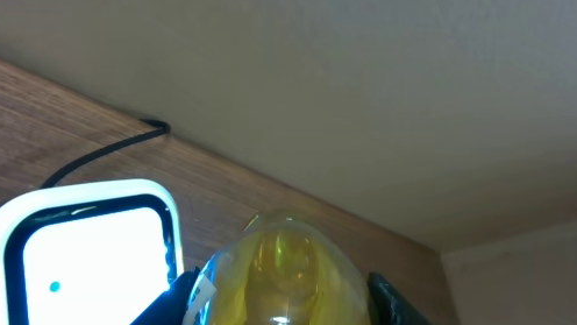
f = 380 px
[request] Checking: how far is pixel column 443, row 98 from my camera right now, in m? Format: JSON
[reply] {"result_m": 0.325}
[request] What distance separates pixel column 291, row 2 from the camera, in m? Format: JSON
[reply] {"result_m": 0.225}
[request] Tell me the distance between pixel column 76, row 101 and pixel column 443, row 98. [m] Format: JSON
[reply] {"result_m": 0.294}
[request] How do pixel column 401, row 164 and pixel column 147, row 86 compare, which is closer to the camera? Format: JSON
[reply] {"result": "pixel column 147, row 86"}
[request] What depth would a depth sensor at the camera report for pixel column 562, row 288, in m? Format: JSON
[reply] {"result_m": 0.637}
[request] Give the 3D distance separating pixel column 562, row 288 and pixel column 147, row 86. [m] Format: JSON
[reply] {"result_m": 0.719}
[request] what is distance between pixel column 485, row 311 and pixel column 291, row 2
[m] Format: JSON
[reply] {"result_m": 0.693}
